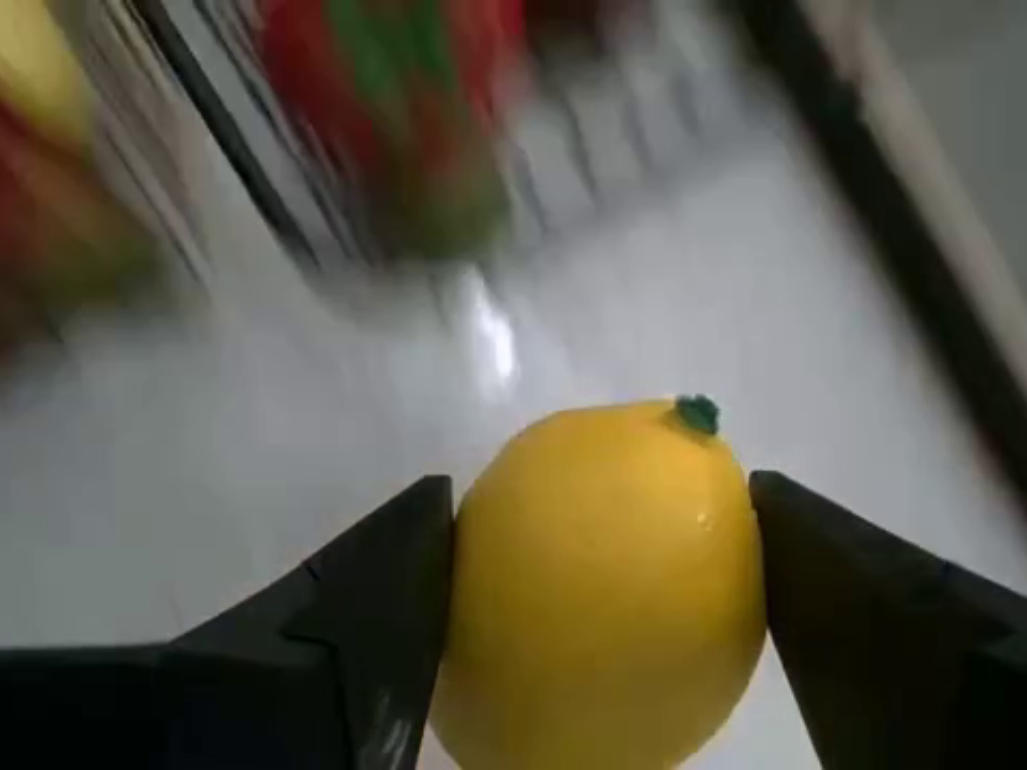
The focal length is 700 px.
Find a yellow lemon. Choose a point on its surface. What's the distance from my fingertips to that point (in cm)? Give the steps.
Where the fingertips would meet: pixel (593, 506), depth ≈ 10.9 cm
Yellow lemon: pixel (604, 640), depth ≈ 8.3 cm
Ahead = object depth − fingertip depth = 8.3 − 10.9 = -2.6 cm
Right of the fingertips ≈ -0.1 cm
Down from the fingertips ≈ 1.2 cm
Total distance = √(ahead² + right² + down²) = √((-2.6)² + (-0.1)² + 1.2²) = 2.9 cm
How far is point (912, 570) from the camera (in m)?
0.071
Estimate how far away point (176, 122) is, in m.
0.245
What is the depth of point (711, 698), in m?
0.088
